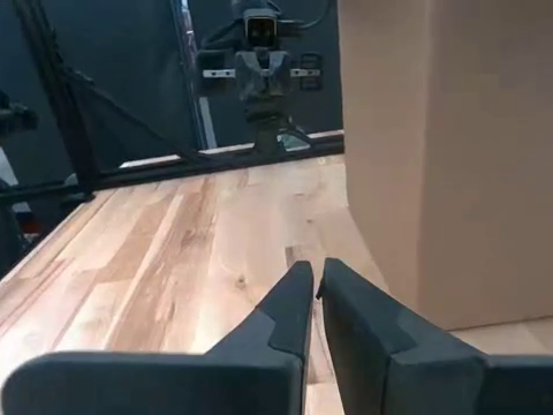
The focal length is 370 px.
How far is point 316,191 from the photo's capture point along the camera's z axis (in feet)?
1.924

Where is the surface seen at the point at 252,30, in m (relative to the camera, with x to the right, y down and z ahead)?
(-0.035, -0.258, 0.543)

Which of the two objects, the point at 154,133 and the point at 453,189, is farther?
the point at 154,133

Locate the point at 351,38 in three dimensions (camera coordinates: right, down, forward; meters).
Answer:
(0.072, -0.162, 0.356)

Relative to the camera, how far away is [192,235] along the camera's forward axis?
50.8 cm

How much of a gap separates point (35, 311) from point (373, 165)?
378 mm

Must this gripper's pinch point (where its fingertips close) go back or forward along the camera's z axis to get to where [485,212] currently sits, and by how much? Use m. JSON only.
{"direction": "forward", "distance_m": 0.129}

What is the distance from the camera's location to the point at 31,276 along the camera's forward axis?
46.6 cm

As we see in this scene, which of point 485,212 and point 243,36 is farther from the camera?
point 243,36

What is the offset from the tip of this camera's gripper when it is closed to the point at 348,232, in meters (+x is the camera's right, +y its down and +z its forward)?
(0.077, 0.011, 0.346)

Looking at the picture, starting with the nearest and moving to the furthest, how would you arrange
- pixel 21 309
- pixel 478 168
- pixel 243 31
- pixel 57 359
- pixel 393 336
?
pixel 57 359
pixel 393 336
pixel 478 168
pixel 21 309
pixel 243 31

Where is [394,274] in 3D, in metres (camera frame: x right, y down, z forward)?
(0.101, 0.058, 0.317)

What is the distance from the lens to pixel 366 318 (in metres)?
0.069

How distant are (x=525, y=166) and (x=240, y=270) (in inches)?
11.23

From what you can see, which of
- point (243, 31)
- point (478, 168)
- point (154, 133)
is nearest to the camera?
point (478, 168)

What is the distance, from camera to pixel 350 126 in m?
0.419

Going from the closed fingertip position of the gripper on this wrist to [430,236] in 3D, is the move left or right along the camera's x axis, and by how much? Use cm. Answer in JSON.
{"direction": "right", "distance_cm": 9.1}

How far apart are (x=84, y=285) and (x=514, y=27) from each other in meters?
0.457

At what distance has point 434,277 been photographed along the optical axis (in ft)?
0.858

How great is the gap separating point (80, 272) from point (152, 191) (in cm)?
26.9

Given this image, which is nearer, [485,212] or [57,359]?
[57,359]

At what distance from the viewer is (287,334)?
0.062m

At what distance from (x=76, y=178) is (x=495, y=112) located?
75.6 centimetres

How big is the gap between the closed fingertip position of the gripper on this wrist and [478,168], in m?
0.167

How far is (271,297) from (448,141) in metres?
0.181

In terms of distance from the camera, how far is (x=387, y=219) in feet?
1.036

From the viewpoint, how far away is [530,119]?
211 mm
